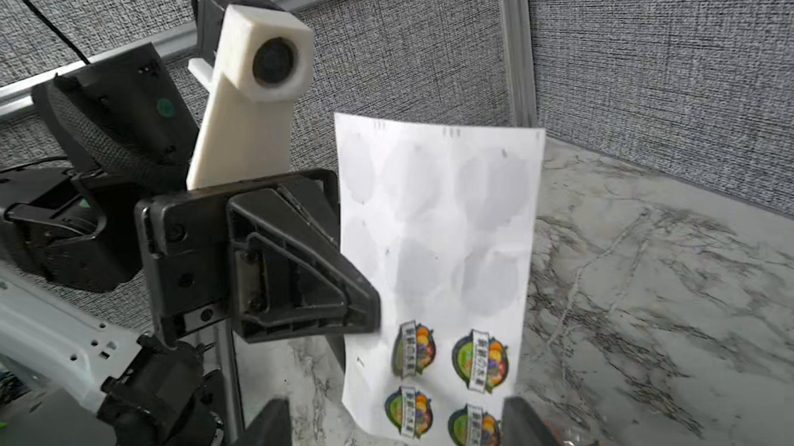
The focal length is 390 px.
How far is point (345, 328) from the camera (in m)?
0.156
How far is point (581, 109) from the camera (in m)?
0.796
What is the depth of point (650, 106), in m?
0.660
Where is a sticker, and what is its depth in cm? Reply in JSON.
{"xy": [479, 352], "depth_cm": 13.0}
